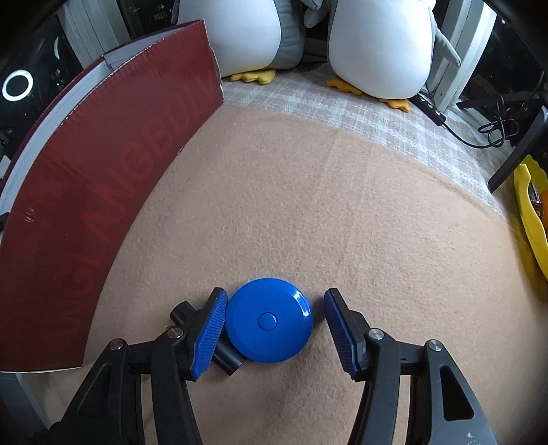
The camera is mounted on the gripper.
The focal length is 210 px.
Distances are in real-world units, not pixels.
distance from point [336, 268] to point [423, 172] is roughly one hundred thirty-one millimetres
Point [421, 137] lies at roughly one hundred seventy-three millimetres from the camera.
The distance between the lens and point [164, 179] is one hundred sixty-one millimetres.
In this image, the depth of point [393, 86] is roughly one hundred fifty-six millimetres.
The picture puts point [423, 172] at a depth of one hundred fifty-five millimetres.
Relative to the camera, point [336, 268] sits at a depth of one hundred thirty-two millimetres.
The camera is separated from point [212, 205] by one hundred fifty millimetres.
